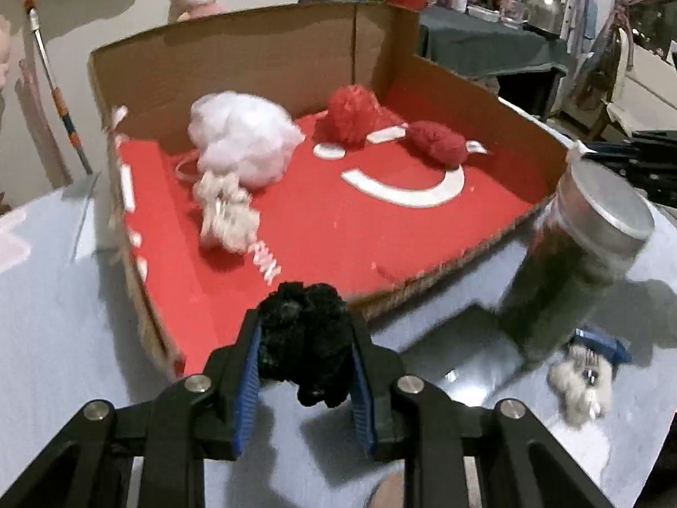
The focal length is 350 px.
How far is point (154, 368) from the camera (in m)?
0.19
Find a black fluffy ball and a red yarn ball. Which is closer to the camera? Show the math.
Black fluffy ball: pixel (308, 343), depth ≈ 10.0 cm
Red yarn ball: pixel (437, 144), depth ≈ 31.8 cm
Compare the depths: 10.0 < 31.8
Closer to the camera: black fluffy ball
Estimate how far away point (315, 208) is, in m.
0.28
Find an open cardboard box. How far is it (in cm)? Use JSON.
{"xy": [246, 62], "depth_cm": 31.7}
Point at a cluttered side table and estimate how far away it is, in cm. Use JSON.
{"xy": [482, 34], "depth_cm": 85.8}
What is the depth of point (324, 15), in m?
0.32
